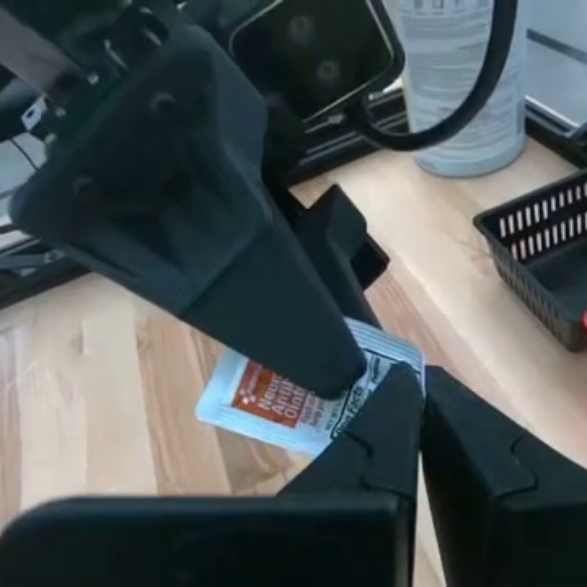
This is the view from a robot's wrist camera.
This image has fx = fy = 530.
Input: real length of the orange label at <271, 398>?
Output: 1.4cm
Input: Estimate how far from the lens the orange label at <271, 398> is.
Output: 11.0cm
